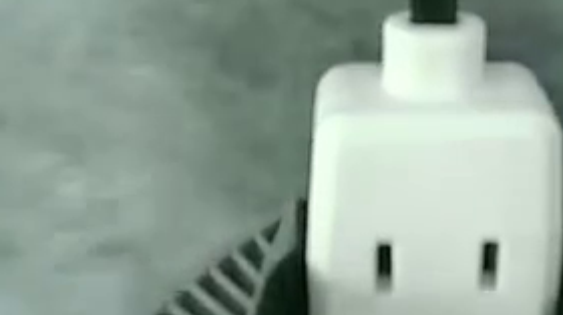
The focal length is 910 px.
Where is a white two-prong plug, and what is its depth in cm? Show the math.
Position in the image: (437, 167)
Edge pixels: (308, 240), (561, 240)
Size in pixels = 561 - 308 = 253 px
Actual size: about 2.7 cm
Distance from the camera = focal length * actual size / size in pixels = 910 * 2.7 / 253 = 9.7 cm
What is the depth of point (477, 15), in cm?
10.5
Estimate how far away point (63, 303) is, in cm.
11.9
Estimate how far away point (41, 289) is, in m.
0.118
